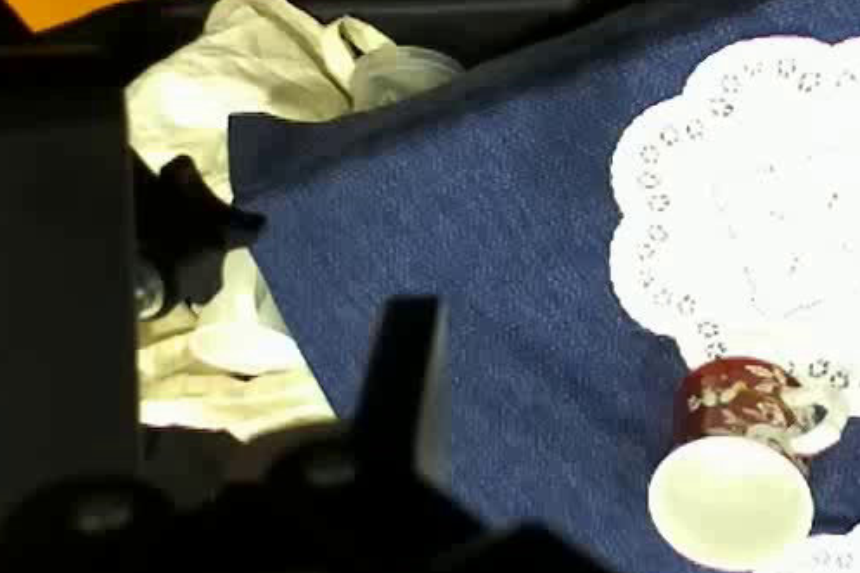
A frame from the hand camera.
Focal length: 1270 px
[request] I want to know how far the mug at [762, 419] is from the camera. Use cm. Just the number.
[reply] 74
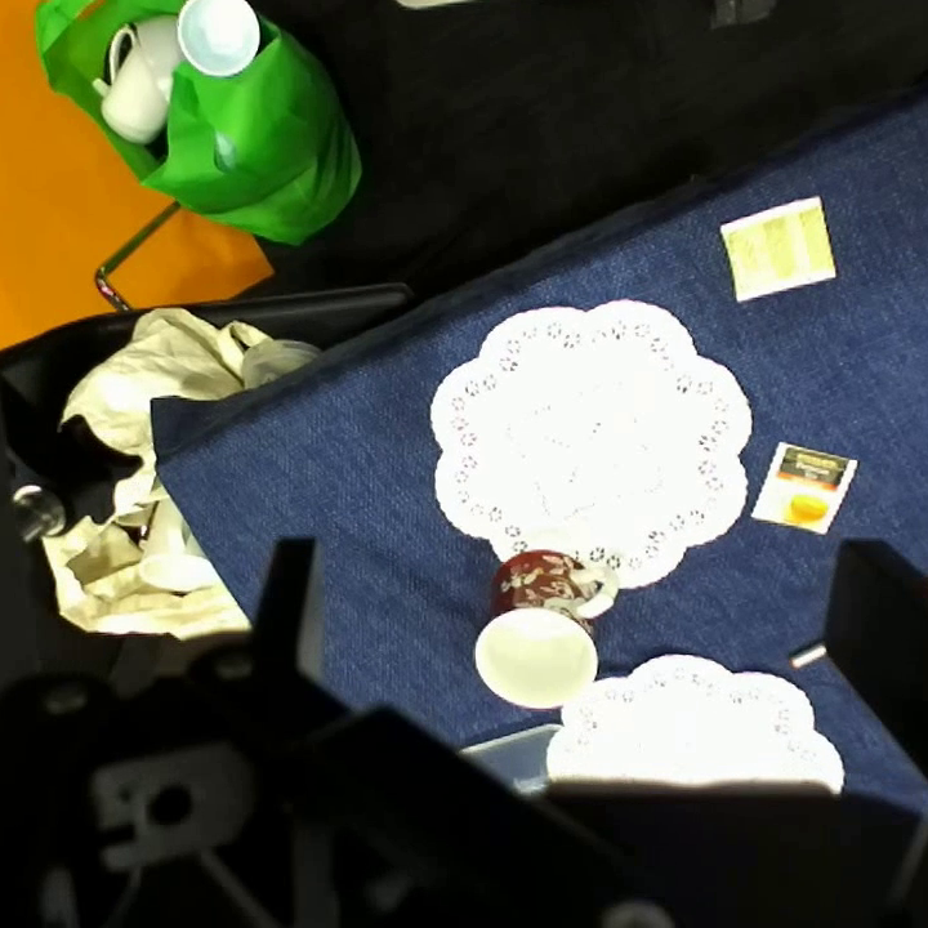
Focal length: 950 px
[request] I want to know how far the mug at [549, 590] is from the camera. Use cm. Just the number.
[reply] 74
